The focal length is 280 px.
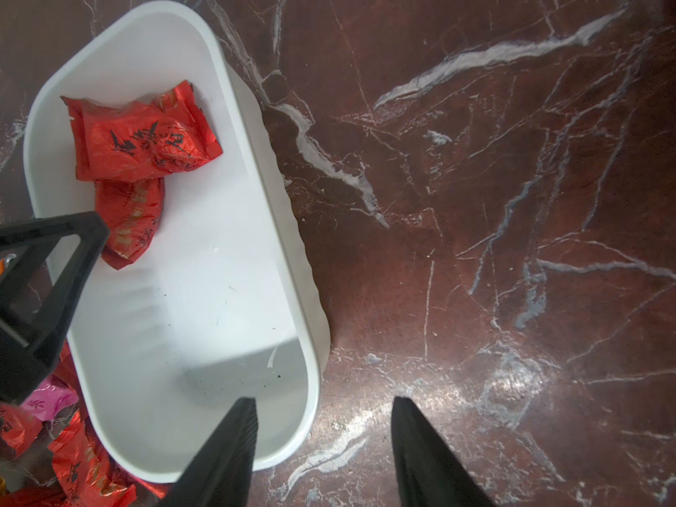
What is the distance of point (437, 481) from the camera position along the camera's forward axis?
64mm

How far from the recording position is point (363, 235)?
19.4 cm

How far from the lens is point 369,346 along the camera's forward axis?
0.197 metres

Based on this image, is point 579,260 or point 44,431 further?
point 44,431

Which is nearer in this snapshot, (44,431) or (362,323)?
(362,323)

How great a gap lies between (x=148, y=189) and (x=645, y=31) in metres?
0.316

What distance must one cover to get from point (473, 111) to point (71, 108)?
254mm

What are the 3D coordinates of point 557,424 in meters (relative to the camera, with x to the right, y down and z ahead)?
(0.126, 0.092, 0.173)

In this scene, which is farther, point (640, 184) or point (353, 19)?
point (353, 19)

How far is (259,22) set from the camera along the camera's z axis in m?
0.203

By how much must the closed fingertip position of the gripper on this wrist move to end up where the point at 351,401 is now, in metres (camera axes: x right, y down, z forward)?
(0.014, 0.047, 0.107)

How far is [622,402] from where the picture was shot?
0.165m

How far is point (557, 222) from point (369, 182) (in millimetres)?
109

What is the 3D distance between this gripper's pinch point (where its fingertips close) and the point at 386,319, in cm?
10.5

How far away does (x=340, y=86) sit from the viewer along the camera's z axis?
19.2 cm

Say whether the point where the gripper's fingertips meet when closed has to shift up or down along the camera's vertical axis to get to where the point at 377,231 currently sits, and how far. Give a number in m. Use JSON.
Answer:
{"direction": "up", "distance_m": 0.063}

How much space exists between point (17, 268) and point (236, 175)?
0.458ft

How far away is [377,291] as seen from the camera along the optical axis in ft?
0.636

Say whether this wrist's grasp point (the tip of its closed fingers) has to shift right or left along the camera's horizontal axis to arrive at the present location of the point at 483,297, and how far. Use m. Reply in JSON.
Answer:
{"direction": "right", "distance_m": 0.093}

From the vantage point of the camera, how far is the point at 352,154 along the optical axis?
193 mm

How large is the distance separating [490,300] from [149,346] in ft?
0.818

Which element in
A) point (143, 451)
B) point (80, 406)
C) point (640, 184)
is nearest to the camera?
point (640, 184)

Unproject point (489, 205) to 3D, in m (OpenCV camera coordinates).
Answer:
(0.089, -0.027, 0.175)

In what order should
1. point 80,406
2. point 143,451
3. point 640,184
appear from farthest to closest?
point 80,406 > point 143,451 > point 640,184

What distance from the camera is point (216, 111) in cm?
21.1

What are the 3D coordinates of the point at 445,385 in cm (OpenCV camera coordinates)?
(6.8, 7.9, 18.7)

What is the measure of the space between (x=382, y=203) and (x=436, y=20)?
0.107 m
